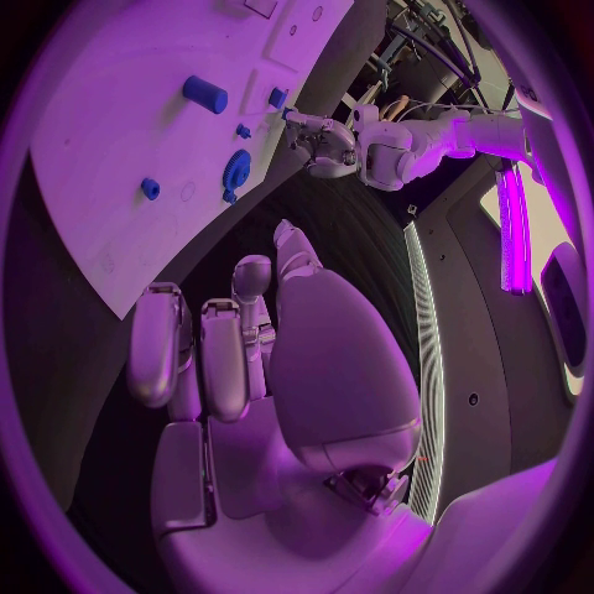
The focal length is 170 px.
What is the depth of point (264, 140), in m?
0.258
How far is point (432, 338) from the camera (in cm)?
124.9
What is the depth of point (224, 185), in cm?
23.2
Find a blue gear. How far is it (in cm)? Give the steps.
Position in the image: (235, 173)
Opposite edges: (223, 198), (247, 151)
Apparent size = sqrt((247 - 223)**2 + (198 - 151)**2) = 53 px
Actual size ~ 7.7 cm
Depth = focal length * actual size / apparent size = 170 * 7.7 / 53 = 24.7 cm
